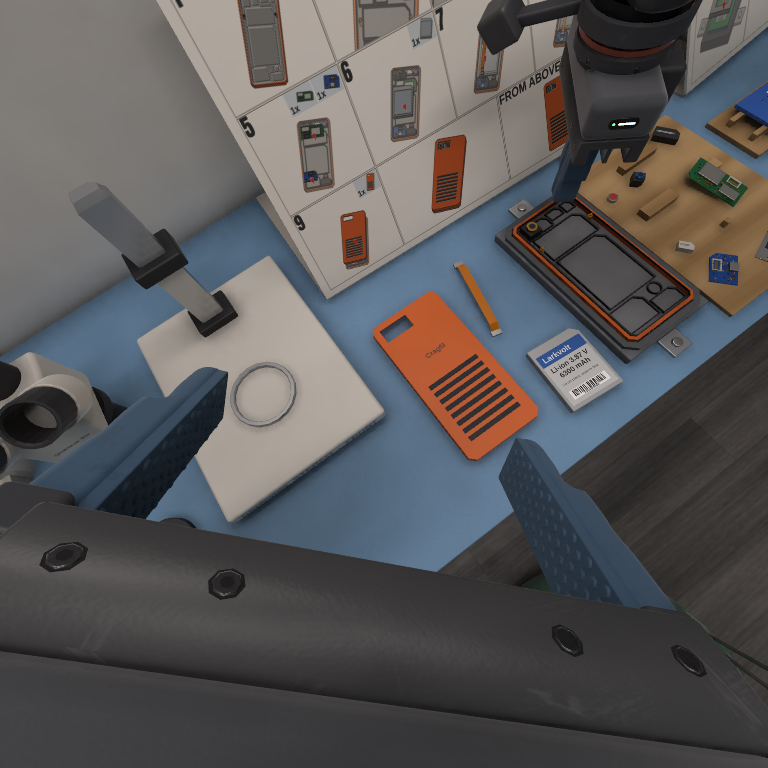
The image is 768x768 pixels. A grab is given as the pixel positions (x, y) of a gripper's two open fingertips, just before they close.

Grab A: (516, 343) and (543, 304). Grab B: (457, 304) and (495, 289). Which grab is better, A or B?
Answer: B

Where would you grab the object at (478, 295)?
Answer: [[463, 302], [489, 291]]

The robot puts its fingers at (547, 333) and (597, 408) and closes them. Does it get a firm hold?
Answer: Yes

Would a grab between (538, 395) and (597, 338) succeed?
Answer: No

